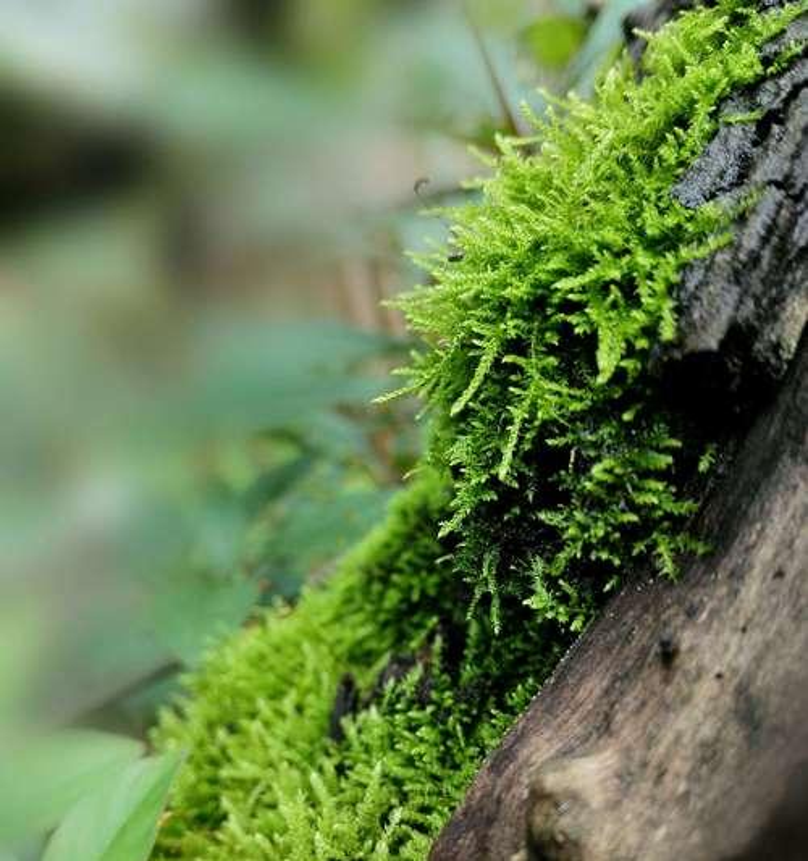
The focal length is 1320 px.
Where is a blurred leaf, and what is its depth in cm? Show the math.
Location: (555, 39)
Edge pixels: (527, 47), (585, 29)
Span in pixels = sqrt((585 - 527)^2 + (47 - 29)^2) = 61 px
Actual span: about 1.3 cm
Distance = focal length * actual span / span in pixels = 1320 * 1.3 / 61 = 28.1 cm
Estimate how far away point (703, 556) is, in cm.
18.9
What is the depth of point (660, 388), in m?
0.194
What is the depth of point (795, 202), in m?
0.191
